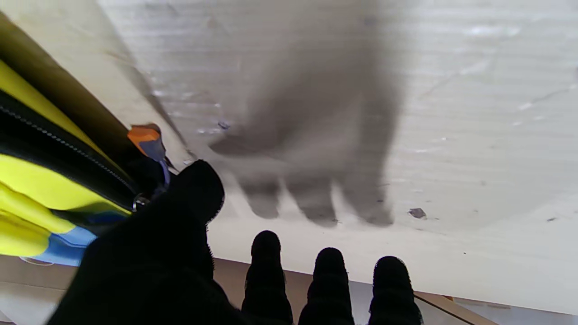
More than 16 centimetres between the camera and the black zip track at (59, 148)? (Y/N)

N

How far away does the surface at (13, 42) sit from the point where this was shot? Measure in centimeters.

~8.2 centimetres

Camera-to-surface at (518, 181) range? Measure in centimeters.

~9.5 centimetres

The surface at (314, 148) or the surface at (159, 40): which one is farther away from the camera?

the surface at (314, 148)

Distance from the black zip track at (59, 148) to the surface at (314, 148)? Measure in centimeters.

~10.5 centimetres

How much distance separates the camera from the surface at (175, 41)? Measure in centimeters.

~7.0 centimetres

